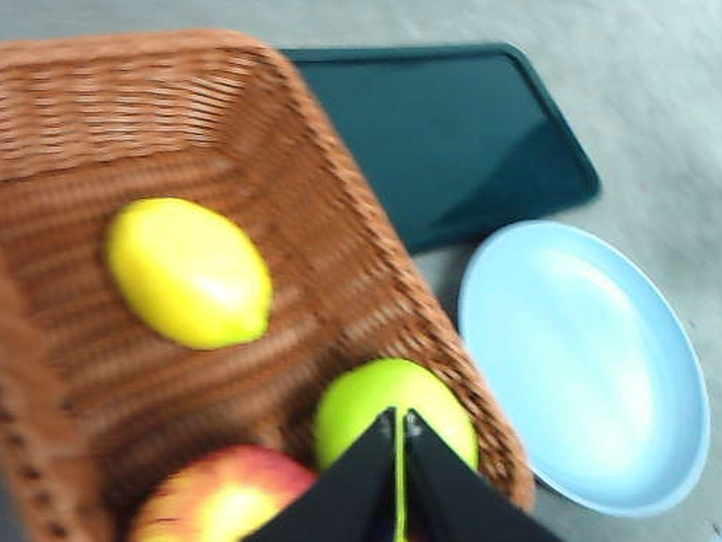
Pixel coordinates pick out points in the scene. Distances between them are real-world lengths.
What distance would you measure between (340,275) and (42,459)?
0.169 m

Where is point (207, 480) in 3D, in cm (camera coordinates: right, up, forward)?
(-5.5, -7.5, 23.6)

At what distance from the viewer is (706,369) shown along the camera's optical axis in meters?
0.500

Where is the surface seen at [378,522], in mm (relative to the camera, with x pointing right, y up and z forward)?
(3, -38, 99)

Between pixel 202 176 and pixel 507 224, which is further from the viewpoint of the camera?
pixel 507 224

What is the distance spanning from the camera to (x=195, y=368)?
0.321 metres

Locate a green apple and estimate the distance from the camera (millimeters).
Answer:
(426, 391), 286 millimeters

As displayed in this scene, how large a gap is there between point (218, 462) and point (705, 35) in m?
0.799

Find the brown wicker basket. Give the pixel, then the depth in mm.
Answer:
(12, 138), 319 mm

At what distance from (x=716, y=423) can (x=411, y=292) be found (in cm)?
29.8

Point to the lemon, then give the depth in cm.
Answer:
[189,272], 28.6 cm

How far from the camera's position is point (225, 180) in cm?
38.1

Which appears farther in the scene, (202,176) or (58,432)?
(202,176)

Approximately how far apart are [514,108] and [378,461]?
0.481 m

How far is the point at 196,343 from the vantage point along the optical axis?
29.9 centimetres

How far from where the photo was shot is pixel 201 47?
0.348 meters

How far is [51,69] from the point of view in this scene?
1.018 ft

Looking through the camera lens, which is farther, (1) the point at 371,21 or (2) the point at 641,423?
(1) the point at 371,21

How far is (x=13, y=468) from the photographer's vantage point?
22.4 centimetres

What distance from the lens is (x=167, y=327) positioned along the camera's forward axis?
295 mm

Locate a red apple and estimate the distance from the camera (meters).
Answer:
[208,506], 0.232 meters
